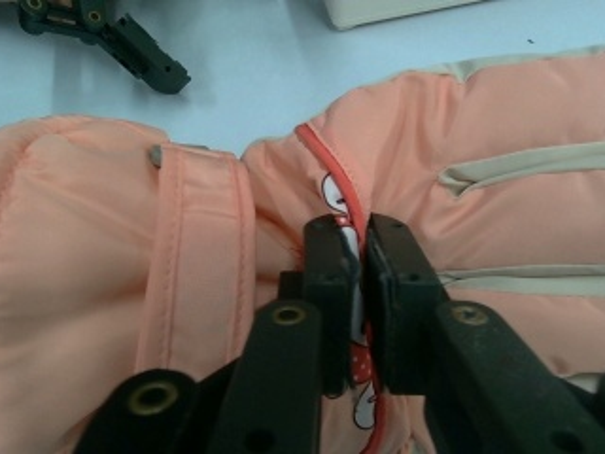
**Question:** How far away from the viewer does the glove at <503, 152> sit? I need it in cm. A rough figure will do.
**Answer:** ~12 cm

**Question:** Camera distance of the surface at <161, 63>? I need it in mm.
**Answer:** ~207 mm

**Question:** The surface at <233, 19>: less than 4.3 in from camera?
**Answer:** no

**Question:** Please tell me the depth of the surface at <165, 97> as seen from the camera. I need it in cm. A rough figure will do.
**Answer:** ~22 cm

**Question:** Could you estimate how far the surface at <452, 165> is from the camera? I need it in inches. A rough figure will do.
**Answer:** ~5 in

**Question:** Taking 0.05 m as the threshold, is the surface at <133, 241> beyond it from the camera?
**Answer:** yes

